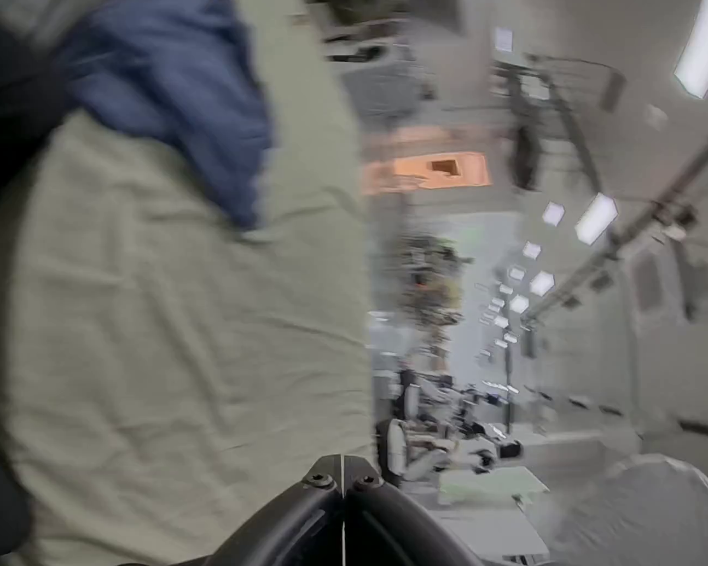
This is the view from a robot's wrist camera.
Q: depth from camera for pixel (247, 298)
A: I'd say 42.2 centimeters.
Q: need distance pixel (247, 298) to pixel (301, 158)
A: It's about 32.6 centimeters.
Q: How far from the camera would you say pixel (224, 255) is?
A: It's 37.8 centimeters away.
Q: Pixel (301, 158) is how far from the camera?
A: It's 59.5 centimeters away.
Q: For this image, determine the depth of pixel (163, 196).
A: 28.7 centimeters from the camera.
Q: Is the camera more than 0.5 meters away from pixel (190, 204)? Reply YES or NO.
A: NO
